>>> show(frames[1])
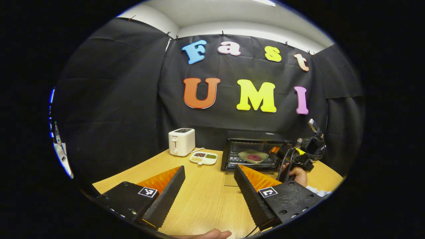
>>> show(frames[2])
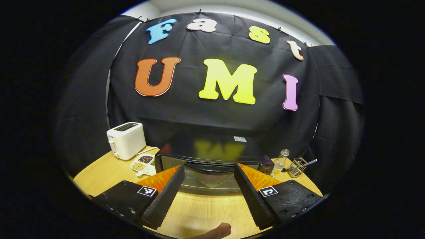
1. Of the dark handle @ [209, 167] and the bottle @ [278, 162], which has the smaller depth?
Should be the dark handle.
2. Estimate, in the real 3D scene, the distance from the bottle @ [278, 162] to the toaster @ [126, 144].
Straight line: 65.1 cm.
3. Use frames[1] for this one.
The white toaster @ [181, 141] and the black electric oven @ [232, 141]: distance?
I'd say 29.8 cm.
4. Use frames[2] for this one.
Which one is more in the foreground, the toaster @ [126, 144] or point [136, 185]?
Point [136, 185], it seems.
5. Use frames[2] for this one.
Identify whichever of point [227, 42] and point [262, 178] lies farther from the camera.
It would be point [227, 42].
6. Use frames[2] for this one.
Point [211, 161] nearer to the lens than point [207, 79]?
yes
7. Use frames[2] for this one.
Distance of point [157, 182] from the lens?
It's roughly 8.5 cm from the lens.
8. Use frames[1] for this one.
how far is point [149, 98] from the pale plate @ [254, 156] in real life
About 88.2 cm, straight-line.
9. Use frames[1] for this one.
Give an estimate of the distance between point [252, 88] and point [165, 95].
roughly 73.0 cm
